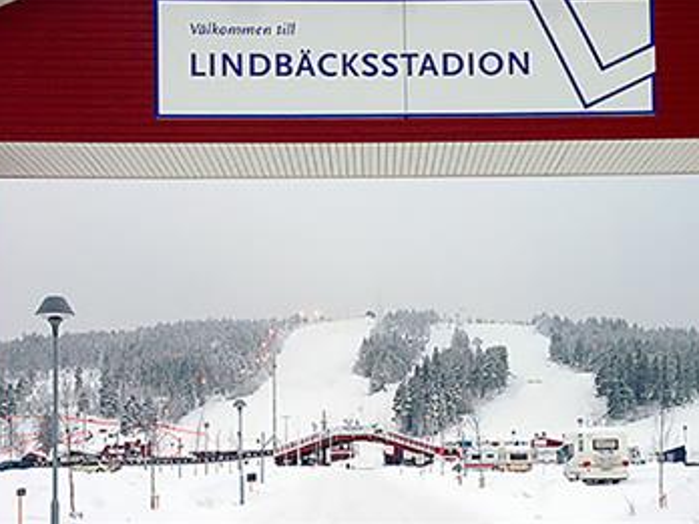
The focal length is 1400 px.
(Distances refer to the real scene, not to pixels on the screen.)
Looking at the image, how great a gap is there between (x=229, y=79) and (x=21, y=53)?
5.30 ft

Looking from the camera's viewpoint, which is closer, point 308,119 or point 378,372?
point 308,119

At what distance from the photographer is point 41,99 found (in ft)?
35.7

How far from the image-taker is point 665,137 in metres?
10.8

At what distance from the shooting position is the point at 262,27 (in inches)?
432

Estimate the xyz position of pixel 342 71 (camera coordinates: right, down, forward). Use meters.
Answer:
(-0.05, -1.49, 10.93)

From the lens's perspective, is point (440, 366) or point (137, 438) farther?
point (440, 366)

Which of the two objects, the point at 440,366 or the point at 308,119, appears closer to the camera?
the point at 308,119

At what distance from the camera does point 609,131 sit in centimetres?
1088

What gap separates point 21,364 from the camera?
174ft

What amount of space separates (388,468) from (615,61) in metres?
35.3

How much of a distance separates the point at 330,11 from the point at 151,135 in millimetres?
1698

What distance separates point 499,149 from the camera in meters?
11.2

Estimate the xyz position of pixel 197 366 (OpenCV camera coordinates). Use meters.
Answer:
(-6.70, 4.62, 62.21)

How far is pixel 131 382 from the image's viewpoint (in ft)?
179

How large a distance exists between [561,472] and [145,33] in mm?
25394

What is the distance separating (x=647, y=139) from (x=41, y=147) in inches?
188

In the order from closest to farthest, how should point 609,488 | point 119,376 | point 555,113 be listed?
1. point 555,113
2. point 609,488
3. point 119,376

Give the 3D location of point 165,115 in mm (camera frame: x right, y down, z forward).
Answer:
(-1422, -1135, 10894)

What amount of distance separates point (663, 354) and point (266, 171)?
4596cm

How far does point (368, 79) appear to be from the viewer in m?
10.9

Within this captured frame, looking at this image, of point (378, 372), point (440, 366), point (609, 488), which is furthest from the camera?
point (378, 372)

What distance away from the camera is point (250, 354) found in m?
71.0
